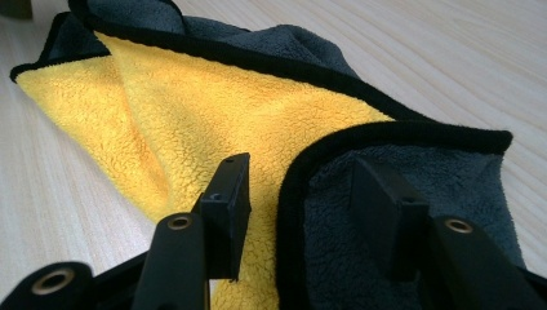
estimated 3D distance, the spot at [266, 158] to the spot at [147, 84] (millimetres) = 83
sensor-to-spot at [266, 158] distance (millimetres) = 114
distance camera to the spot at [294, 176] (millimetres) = 92
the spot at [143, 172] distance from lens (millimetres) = 134
